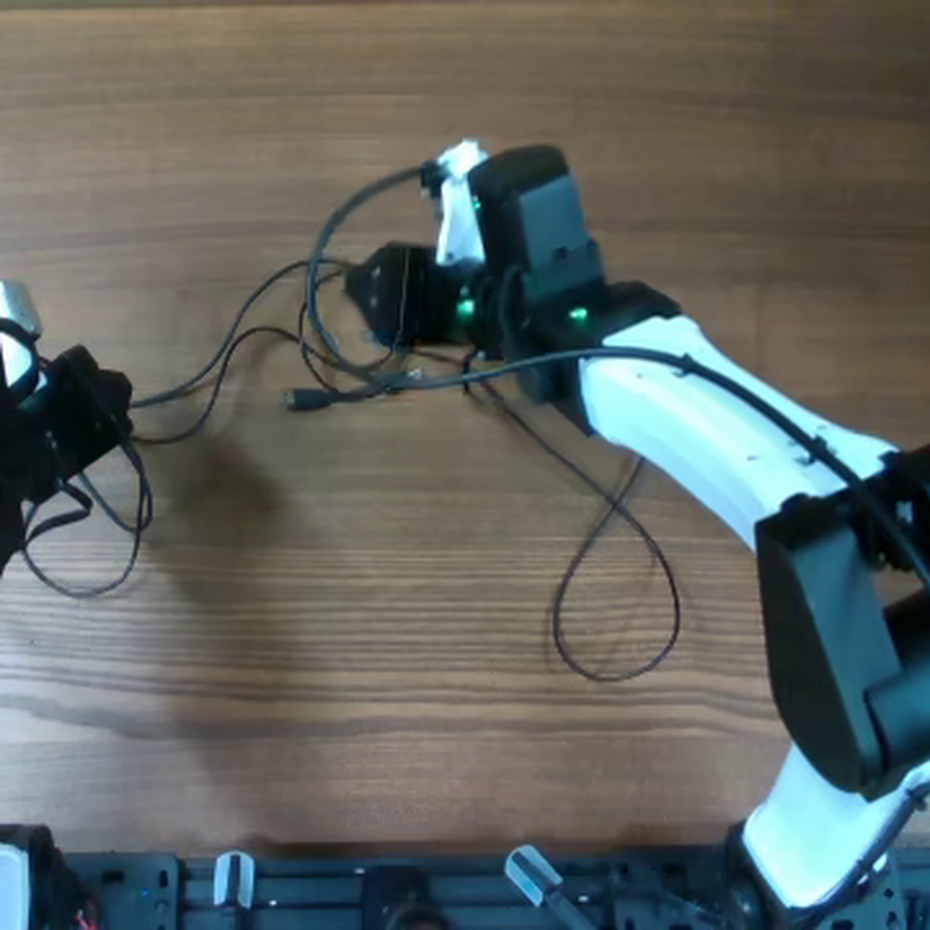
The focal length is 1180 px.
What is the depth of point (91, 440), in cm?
75.9
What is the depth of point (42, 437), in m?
0.722
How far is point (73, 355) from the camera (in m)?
0.746
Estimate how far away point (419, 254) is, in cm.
77.3
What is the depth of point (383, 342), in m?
0.806
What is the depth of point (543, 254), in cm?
67.7
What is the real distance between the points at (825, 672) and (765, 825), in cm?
23.0
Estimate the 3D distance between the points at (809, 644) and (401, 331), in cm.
37.9
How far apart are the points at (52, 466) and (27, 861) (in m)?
0.234
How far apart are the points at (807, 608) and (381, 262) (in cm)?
42.0
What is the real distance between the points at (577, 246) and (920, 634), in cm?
29.6
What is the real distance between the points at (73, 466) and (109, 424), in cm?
4.1
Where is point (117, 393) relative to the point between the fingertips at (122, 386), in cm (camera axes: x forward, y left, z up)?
-1.7, 0.1, -0.7
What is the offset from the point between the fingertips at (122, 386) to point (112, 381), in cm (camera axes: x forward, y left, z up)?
-1.8, 0.4, 0.2
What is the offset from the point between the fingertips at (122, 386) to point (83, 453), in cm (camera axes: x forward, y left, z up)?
-8.9, 0.9, -5.0
